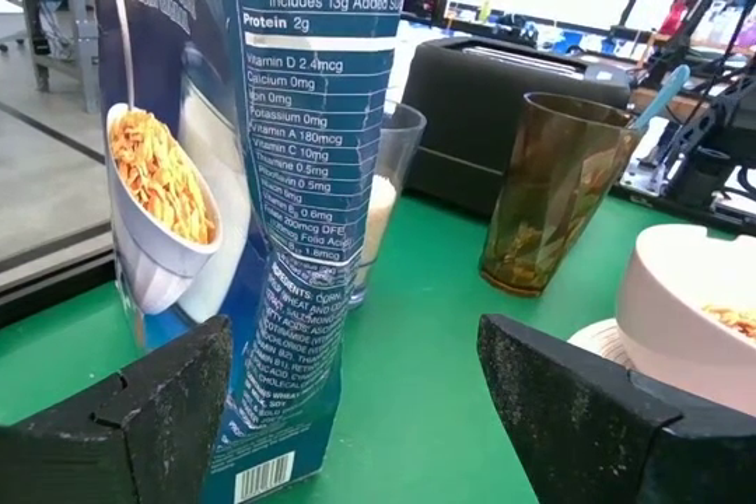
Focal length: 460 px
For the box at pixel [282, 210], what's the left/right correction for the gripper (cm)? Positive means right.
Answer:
-2.0
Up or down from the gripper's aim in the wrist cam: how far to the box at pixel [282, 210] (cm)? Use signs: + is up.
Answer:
2.3
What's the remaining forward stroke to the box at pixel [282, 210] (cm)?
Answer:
3.1
